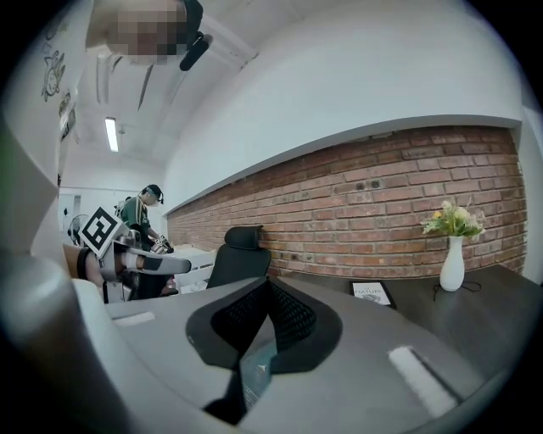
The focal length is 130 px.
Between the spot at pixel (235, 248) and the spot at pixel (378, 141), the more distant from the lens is the spot at pixel (235, 248).
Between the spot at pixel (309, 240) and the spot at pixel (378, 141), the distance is 0.622 m.
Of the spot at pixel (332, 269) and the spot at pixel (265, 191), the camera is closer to the spot at pixel (332, 269).
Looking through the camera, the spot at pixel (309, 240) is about 0.681 m away.
